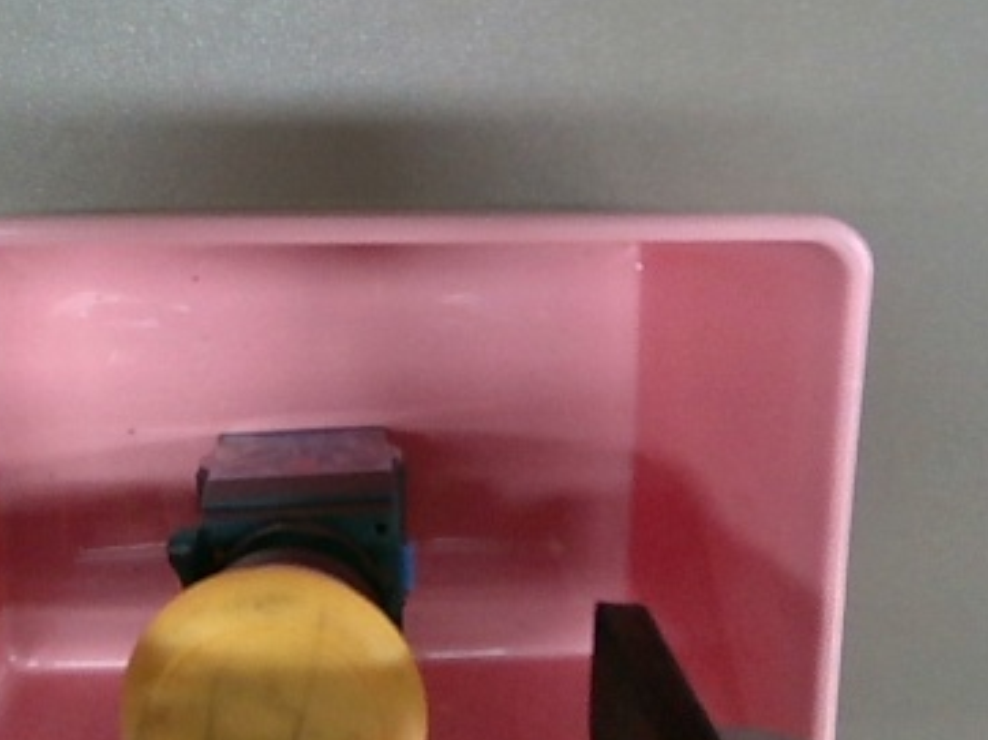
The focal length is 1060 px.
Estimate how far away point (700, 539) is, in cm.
19.3
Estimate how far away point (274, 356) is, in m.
0.208
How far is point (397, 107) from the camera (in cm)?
20.3
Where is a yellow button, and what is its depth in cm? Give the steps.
Position in the image: (274, 689)
Endpoints: (124, 716), (424, 716)
Span in pixels = 424 - 124 = 300 px
True span: about 3.6 cm
Distance from the camera = focal length * true span / span in pixels = 1060 * 3.6 / 300 = 12.7 cm
